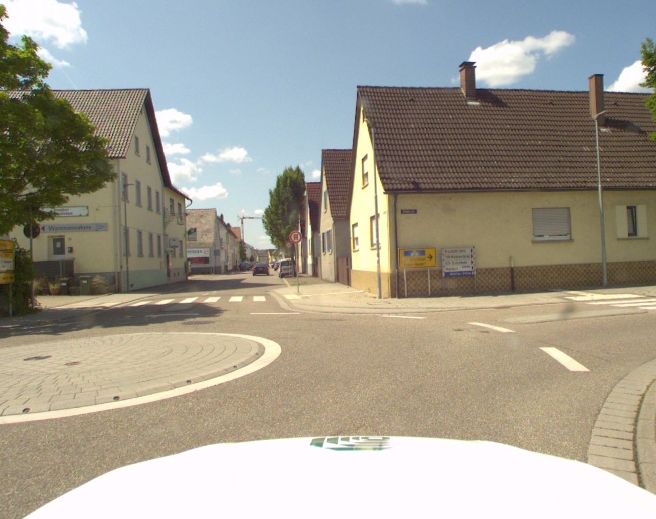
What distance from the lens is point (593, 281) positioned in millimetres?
18436

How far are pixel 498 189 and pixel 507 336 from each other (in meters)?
10.5

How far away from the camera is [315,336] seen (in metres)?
9.16

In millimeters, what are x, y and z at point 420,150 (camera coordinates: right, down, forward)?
(3641, -4229, 18888)

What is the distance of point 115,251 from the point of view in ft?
94.6

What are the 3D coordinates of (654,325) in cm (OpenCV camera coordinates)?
(639, 126, 933)

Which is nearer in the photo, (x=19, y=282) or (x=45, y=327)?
(x=45, y=327)

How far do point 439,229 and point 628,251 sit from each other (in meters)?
7.81

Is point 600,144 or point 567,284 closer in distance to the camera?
point 567,284

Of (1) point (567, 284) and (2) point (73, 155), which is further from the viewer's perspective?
(1) point (567, 284)

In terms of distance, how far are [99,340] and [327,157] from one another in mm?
26779

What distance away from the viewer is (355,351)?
7.63 metres

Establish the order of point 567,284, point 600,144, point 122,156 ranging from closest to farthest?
point 567,284 → point 600,144 → point 122,156

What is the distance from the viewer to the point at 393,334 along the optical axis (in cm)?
911

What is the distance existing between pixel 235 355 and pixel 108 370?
5.53ft

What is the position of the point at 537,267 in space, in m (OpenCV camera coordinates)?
(7.95, 0.29, 18.14)

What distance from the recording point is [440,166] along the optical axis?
1827 cm

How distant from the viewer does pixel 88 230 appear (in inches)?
1131

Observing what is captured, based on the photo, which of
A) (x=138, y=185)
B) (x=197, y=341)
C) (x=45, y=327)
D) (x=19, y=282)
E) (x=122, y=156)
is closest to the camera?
(x=197, y=341)

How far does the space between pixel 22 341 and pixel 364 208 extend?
46.2 ft

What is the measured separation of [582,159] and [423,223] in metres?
7.61

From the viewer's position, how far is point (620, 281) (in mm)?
18587

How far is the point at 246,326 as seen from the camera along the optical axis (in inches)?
446
